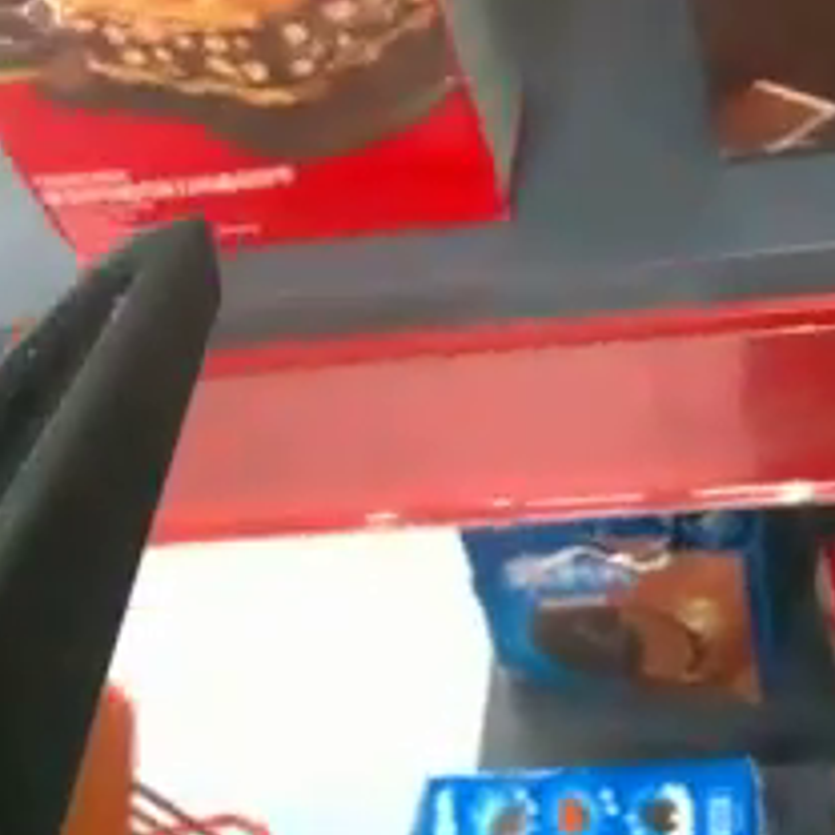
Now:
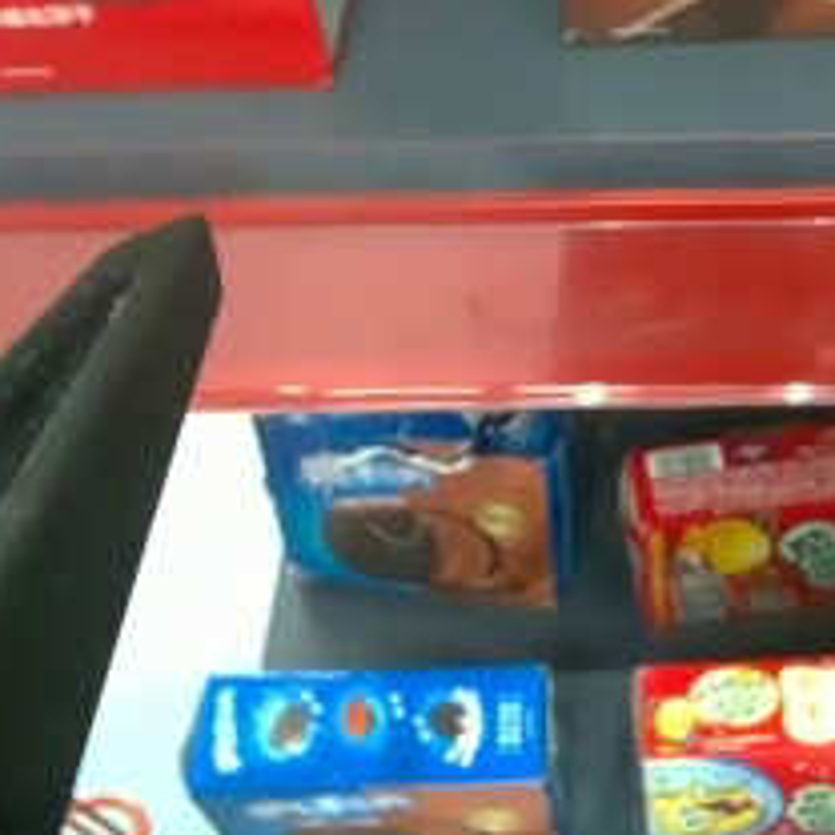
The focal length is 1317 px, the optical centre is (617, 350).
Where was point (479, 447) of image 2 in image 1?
[675, 543]
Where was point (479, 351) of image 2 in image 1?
[655, 457]
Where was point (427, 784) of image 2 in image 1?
out of view
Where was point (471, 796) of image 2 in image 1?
out of view
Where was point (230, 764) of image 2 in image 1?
out of view
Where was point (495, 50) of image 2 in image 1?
[654, 173]
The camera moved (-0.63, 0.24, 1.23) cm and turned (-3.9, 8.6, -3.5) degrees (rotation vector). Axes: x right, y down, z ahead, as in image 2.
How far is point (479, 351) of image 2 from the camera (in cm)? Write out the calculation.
Same point in image 1: (655, 457)
Lens distortion: small
With the camera's turn undone = (655, 457) rotated by (3.9, -8.6, 3.5) degrees = (453, 364)
Disparity in x = 453 - 479 = -26 px
Pixels from centre = 453 - 617 = -164 px
Depth = (focal length * move right - pixels from centre * move ahead) / disparity = (1317 * (-0.63) - (-164) * 1.23) / (-26) = (-829.71 - (-201.72)) / (-26) = -627.99 / (-26) = 24.2 cm
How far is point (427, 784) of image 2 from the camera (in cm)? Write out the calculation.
Same point in image 1: out of view, so can't triangulate
Depth: about 48.7 cm
